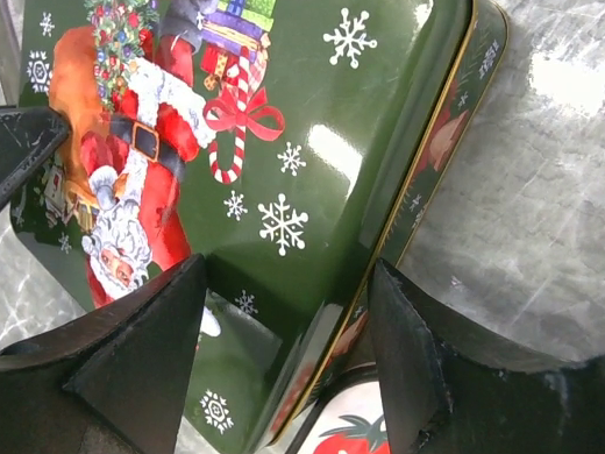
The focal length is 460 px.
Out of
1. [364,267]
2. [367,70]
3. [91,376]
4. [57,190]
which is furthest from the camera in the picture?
[57,190]

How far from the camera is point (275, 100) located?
0.121m

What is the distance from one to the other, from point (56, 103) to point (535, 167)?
0.582ft

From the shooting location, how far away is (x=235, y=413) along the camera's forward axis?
15.4 centimetres

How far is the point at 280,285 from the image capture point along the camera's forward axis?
0.133 m

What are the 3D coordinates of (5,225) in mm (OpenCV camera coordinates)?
(-241, -2, 366)

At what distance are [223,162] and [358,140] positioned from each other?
44mm

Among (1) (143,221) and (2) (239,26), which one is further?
(1) (143,221)

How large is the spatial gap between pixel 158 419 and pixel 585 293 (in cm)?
13.0

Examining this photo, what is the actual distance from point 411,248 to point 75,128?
136 mm

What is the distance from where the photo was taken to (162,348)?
0.104 meters

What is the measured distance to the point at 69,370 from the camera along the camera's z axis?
0.064m

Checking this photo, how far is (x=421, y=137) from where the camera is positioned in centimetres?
11.8

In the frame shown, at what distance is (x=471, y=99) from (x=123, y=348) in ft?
0.381

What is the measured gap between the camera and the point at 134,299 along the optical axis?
0.103 metres

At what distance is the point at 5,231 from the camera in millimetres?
368

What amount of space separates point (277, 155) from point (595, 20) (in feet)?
0.335

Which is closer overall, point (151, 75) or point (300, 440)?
point (151, 75)

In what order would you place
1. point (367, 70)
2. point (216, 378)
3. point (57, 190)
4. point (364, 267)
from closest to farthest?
point (367, 70) → point (364, 267) → point (216, 378) → point (57, 190)

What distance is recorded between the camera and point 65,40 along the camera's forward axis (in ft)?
0.548

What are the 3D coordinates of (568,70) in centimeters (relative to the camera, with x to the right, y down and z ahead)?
(8.1, -4.8, 13.7)

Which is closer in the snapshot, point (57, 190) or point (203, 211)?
point (203, 211)

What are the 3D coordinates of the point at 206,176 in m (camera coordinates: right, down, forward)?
(-0.030, -0.016, 0.140)
